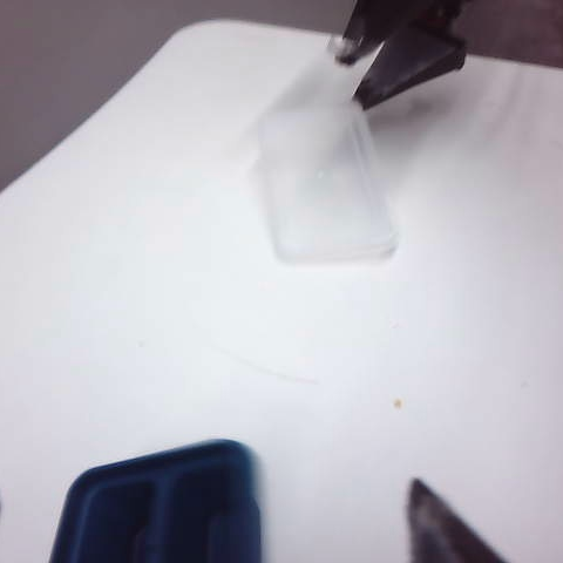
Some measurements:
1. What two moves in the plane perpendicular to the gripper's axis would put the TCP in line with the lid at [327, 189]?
5.7 centimetres right, then 3.4 centimetres down
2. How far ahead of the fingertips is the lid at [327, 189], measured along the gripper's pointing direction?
26.5 centimetres
